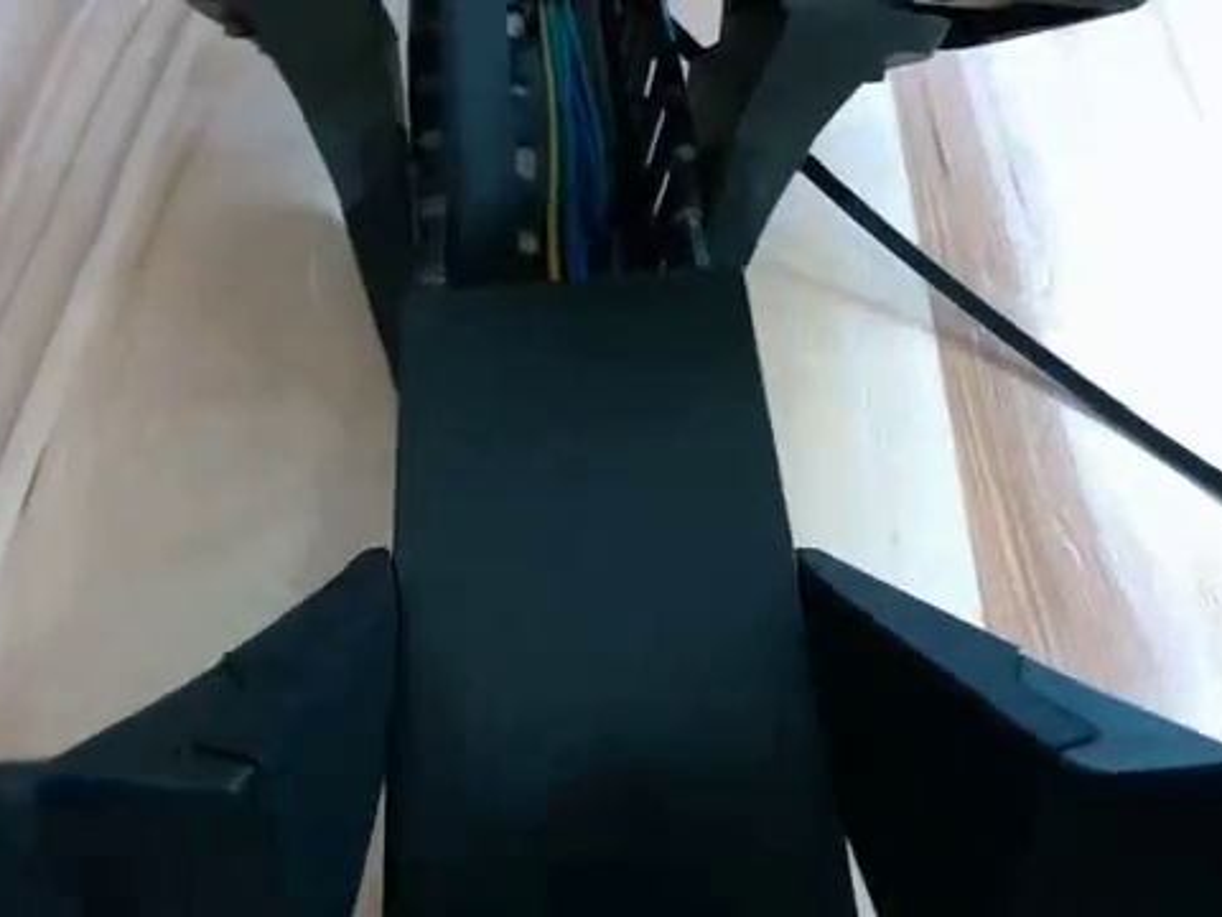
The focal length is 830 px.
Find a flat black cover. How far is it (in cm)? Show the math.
Pixel: (586, 513)
Edge pixels: (398, 590), (798, 590)
Span in pixels = 798 - 398 = 400 px
Real span ~ 4.5 cm
Distance = focal length * real span / span in pixels = 830 * 4.5 / 400 = 9.3 cm
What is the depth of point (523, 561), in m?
0.10
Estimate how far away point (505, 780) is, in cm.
8.5
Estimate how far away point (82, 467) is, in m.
0.15
